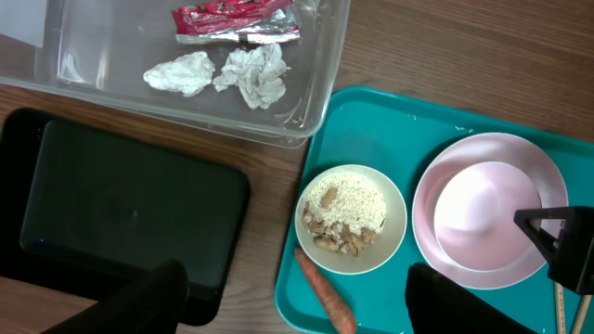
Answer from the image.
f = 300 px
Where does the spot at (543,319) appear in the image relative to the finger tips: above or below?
below

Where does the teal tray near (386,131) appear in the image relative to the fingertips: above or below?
above

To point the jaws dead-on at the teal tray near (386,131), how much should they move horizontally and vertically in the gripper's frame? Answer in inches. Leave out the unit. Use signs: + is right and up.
(4.2, -1.8)

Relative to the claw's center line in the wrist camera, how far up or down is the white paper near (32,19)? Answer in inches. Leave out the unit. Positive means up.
2.9

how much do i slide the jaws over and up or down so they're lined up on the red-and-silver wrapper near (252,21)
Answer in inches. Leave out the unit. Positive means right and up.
(-1.8, 2.8)

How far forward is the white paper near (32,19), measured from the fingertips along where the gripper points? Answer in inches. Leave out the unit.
10.7

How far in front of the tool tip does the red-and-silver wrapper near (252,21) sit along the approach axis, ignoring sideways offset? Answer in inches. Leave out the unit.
10.7

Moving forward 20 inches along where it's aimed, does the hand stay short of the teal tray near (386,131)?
no

